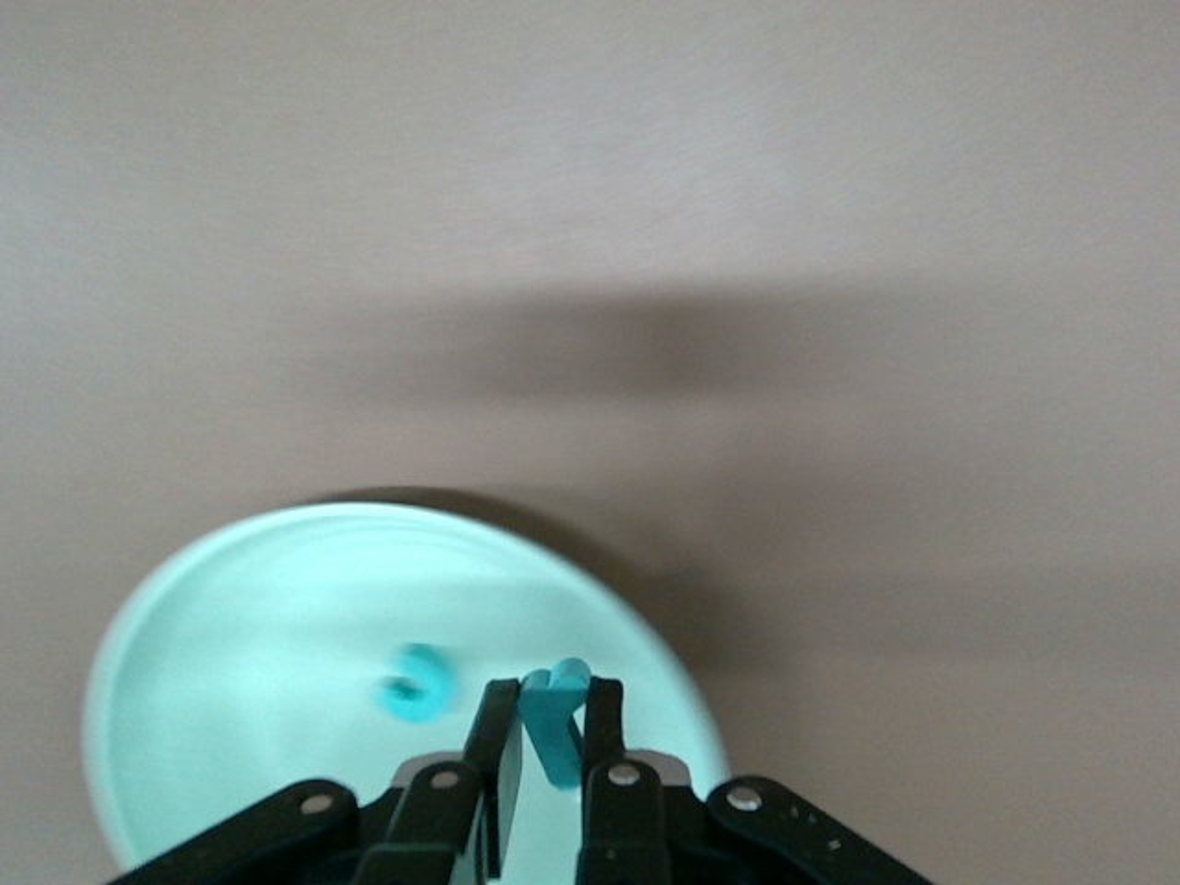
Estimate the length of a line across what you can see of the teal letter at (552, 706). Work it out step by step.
Actual size ≈ 2.3 cm
Opposite edges: (546, 777), (557, 663)
Size in the image = √((557 - 546)² + (777 - 663)²) = 115 px
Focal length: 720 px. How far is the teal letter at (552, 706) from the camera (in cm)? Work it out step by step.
Distance = focal length × actual size / size in the image = 720 × 2.3 / 115 = 14.4 cm
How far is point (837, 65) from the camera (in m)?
0.177
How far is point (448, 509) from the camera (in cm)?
21.6
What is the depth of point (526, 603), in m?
0.214
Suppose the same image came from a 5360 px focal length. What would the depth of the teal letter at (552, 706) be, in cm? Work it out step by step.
Distance = focal length × actual size / size in the image = 5360 × 2.3 / 115 = 107.2 cm
